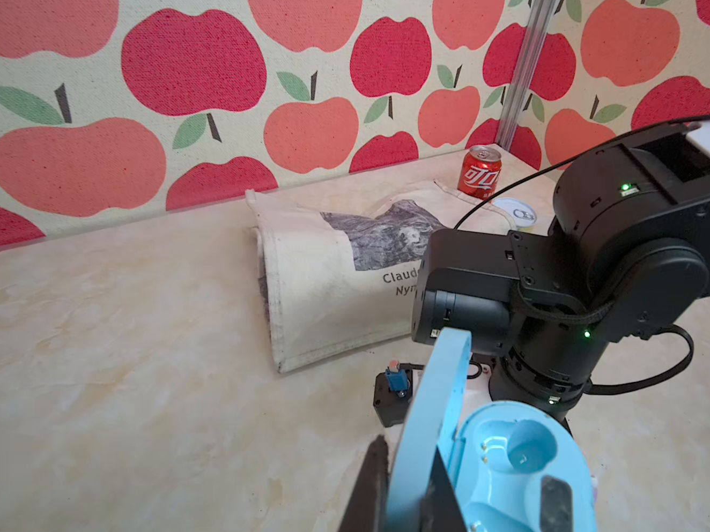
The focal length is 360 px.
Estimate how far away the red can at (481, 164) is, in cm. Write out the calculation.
Physical size ≈ 8.3 cm
Endpoints: (474, 197), (486, 146)
Size in the image = √((486 − 474)² + (197 − 146)²) = 52 px
Distance from the camera = focal length × physical size / size in the image = 360 × 8.3 / 52 = 57.5 cm
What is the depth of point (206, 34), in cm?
50.9
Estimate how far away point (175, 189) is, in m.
0.589
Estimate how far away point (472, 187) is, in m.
0.611
